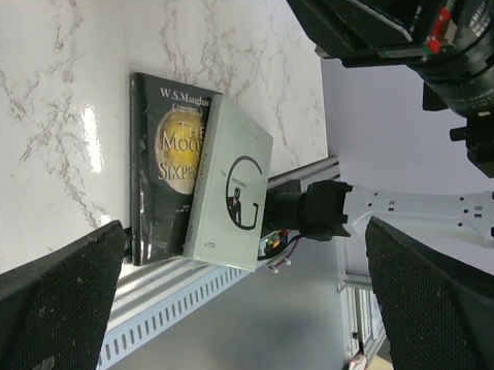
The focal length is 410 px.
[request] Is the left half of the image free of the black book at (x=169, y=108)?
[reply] no
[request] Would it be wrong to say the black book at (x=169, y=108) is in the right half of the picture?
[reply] yes
